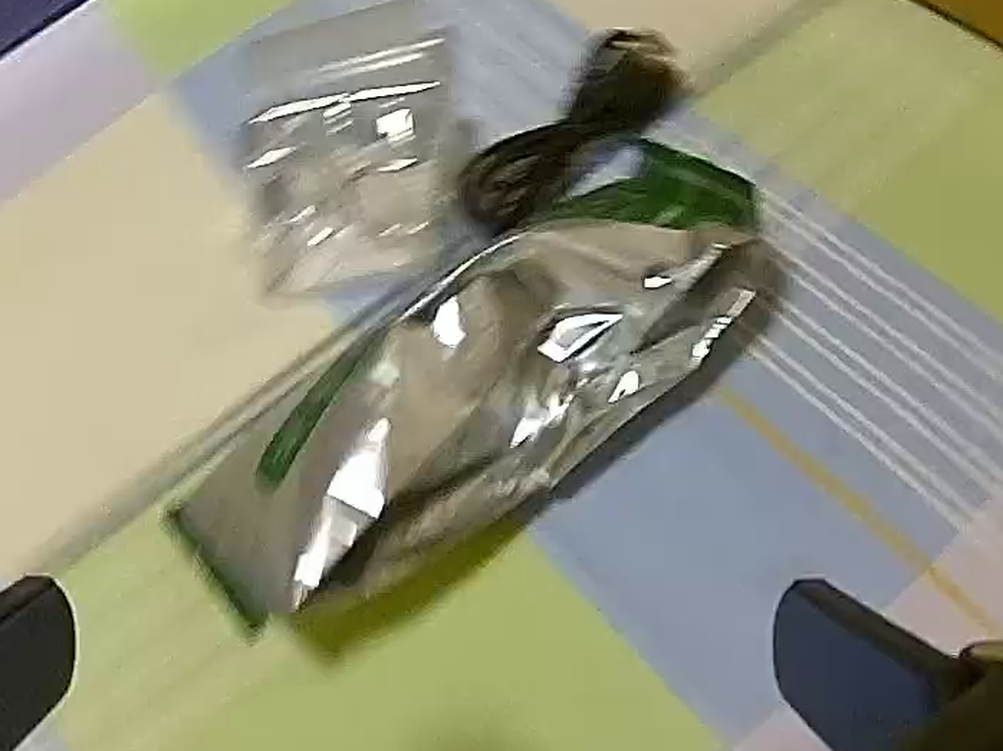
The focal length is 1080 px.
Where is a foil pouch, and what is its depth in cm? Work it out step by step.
Location: (460, 407)
Endpoints: (215, 579), (754, 203)
Span in pixels = √((754 − 215)² + (579 − 203)²) = 657 px
Physical span ≈ 18.3 cm
Depth = focal length × physical span / span in pixels = 1080 × 18.3 / 657 = 30.1 cm
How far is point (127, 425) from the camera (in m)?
0.348
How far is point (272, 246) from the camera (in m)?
0.373
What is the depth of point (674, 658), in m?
0.260
